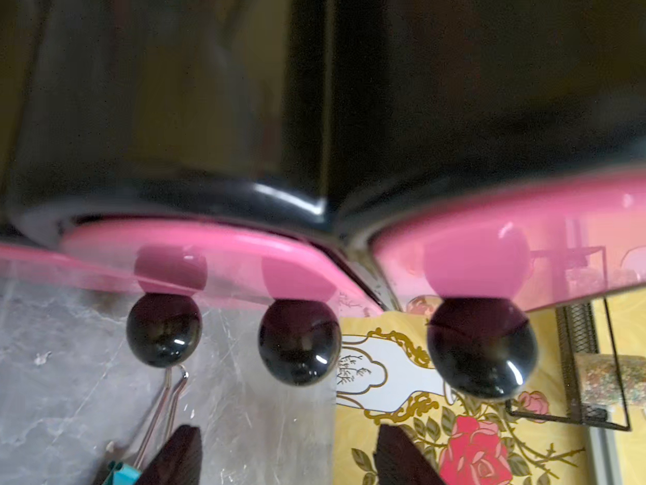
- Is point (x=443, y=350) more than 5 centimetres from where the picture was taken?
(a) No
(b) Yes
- b
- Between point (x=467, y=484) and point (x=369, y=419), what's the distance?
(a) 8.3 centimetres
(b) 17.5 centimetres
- b
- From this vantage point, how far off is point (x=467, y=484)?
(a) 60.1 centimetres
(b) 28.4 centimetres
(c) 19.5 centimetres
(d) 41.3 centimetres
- a
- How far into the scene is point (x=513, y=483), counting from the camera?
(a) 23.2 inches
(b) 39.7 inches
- a
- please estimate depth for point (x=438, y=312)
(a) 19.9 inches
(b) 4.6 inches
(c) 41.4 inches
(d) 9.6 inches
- b
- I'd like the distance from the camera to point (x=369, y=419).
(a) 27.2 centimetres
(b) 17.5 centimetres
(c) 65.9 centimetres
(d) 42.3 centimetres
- c
